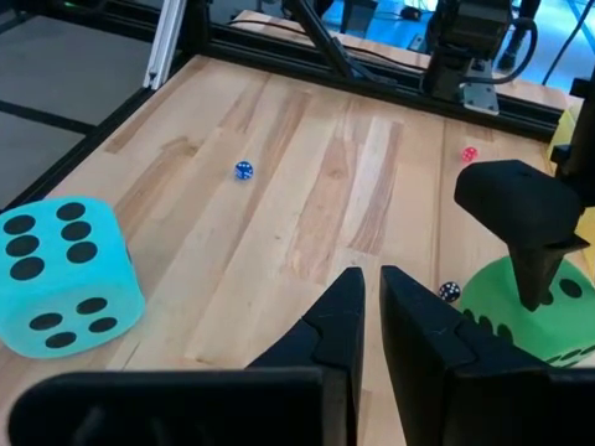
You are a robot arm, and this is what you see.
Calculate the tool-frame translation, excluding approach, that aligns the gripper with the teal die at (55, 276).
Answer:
To center the teal die at (55, 276) on the tool axis, the gripper moves 18.0 cm to the left and 5.9 cm down.
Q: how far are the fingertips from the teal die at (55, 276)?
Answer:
Looks like 22.1 cm.
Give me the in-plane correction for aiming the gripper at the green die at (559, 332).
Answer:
Correction is 13.5 cm to the right and 10.8 cm down.
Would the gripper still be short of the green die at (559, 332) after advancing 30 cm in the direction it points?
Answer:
No.
